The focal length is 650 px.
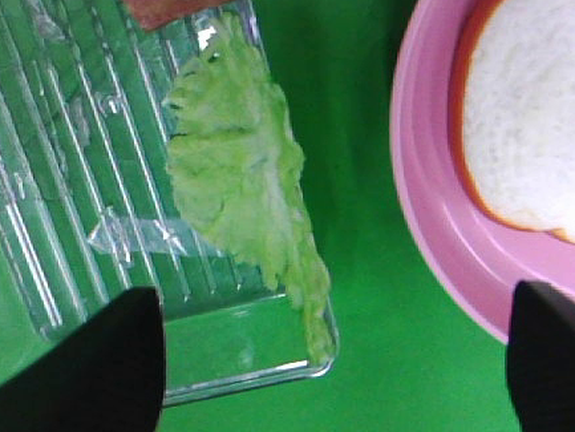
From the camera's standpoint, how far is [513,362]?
119 millimetres

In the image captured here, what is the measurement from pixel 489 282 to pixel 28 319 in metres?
0.187

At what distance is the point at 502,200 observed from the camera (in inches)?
9.12

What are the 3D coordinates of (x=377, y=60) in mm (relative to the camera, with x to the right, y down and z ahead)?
(33, -58, 238)

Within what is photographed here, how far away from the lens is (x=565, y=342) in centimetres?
9.5

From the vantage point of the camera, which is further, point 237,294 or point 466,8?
point 237,294

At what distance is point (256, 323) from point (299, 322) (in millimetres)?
18

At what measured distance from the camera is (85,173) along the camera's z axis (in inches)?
10.23

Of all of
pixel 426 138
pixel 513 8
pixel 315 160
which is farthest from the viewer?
pixel 315 160

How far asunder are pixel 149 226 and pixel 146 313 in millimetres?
158

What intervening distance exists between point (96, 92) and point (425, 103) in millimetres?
122

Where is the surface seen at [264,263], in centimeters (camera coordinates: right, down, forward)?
(-0.9, 1.8, 25.7)

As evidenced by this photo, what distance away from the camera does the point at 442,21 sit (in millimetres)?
214

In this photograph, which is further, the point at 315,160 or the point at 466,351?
the point at 466,351

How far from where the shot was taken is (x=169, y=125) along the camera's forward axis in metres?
0.252

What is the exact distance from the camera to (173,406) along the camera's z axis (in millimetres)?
295

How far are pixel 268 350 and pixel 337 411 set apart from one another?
0.138ft

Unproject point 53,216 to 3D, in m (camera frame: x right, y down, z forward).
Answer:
(-0.091, -0.001, 0.267)

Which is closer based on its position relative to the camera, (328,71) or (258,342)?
(328,71)

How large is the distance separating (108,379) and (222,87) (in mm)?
148

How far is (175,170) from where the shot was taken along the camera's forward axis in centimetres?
25.4

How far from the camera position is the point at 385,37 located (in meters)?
0.235

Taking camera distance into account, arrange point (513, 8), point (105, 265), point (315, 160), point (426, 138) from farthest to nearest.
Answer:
1. point (105, 265)
2. point (315, 160)
3. point (426, 138)
4. point (513, 8)
